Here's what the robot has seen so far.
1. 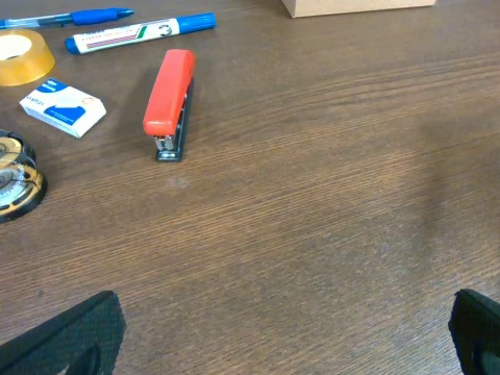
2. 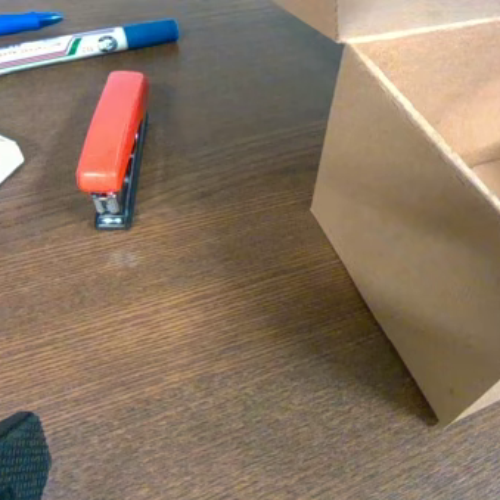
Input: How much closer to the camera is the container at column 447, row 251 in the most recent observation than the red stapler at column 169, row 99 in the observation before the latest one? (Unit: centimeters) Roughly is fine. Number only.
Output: 6
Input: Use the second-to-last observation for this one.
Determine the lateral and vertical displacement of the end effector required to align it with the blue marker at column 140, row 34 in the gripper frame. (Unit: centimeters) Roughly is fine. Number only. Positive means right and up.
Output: -14, 6
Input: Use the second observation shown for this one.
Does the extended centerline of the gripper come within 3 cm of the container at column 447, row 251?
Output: Nope
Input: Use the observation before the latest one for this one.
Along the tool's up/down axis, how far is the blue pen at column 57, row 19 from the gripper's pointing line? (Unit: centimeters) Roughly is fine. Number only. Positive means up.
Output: 8
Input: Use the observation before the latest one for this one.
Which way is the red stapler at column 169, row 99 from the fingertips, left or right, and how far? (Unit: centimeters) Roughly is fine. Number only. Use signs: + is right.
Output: -8
